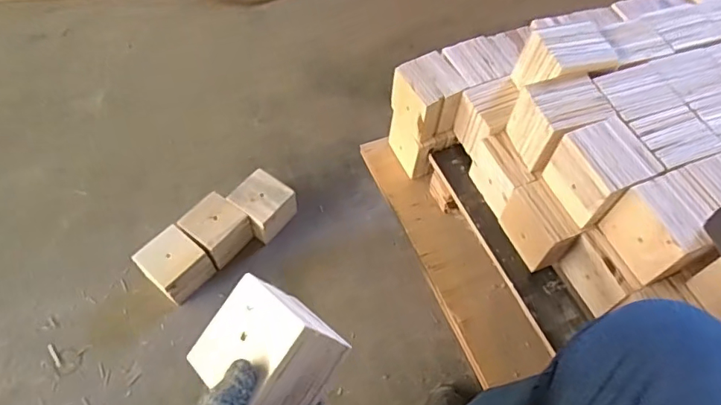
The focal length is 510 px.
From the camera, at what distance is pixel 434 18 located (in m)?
1.324

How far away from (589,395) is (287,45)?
1.165 m

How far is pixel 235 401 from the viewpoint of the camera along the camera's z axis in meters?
0.383

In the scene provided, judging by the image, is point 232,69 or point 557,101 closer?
point 557,101

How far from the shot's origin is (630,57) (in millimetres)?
692

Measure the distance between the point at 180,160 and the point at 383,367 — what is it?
60.9 centimetres

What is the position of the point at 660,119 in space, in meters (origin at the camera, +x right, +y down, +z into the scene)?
(0.372, -0.103, 0.631)

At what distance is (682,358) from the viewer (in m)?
0.425

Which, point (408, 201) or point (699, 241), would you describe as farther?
point (408, 201)

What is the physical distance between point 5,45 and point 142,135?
49.3cm

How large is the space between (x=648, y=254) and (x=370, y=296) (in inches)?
18.84

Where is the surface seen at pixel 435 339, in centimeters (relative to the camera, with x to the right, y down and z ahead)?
(13.1, 24.0, 89.3)

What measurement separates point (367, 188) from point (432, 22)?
1.789 feet

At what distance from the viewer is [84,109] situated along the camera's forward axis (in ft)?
3.931

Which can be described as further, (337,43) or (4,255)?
(337,43)

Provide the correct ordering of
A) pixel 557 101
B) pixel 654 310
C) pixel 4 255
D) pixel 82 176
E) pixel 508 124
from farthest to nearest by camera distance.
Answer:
pixel 82 176
pixel 4 255
pixel 508 124
pixel 557 101
pixel 654 310

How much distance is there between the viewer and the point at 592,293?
670 millimetres

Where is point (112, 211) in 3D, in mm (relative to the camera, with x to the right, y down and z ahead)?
(-498, 19, 1022)

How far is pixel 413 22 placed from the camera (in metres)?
1.323

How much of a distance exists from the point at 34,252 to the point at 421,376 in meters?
0.761

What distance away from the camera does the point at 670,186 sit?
585 millimetres

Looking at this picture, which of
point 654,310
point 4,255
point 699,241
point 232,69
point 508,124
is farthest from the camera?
point 232,69

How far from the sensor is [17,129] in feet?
3.814
